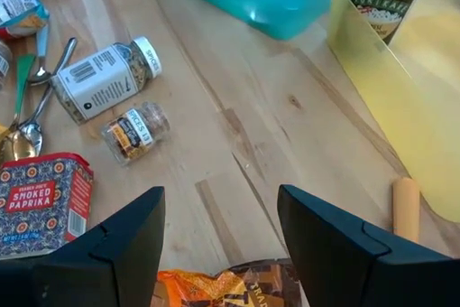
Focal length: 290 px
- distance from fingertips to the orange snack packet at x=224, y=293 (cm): 12.6
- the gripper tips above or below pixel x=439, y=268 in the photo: above
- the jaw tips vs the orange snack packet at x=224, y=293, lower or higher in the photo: higher
